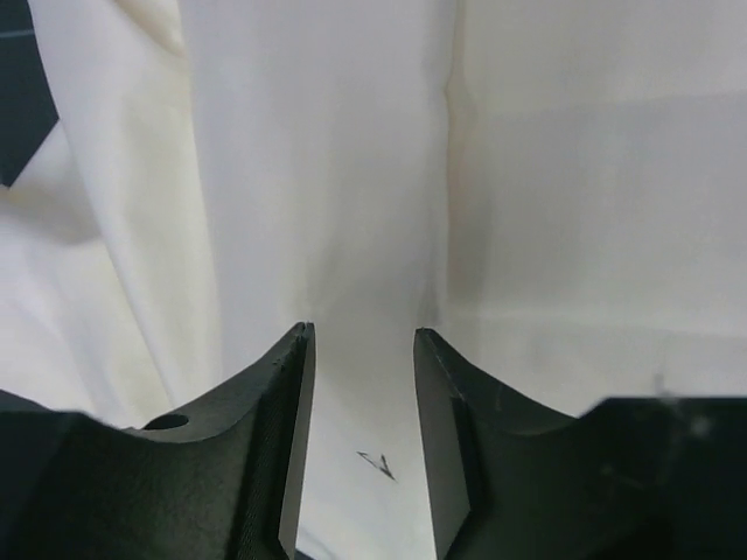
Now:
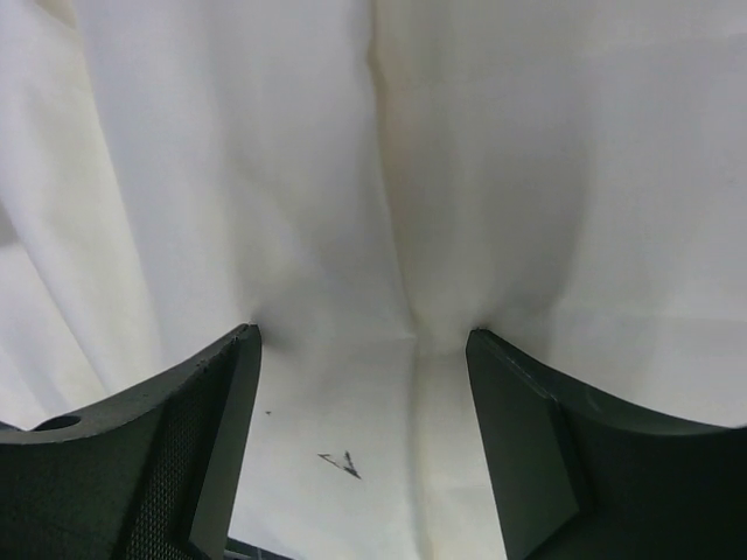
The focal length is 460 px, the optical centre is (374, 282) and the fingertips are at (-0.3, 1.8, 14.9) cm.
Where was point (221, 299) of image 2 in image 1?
[282, 298]
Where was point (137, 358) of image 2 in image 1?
[197, 353]
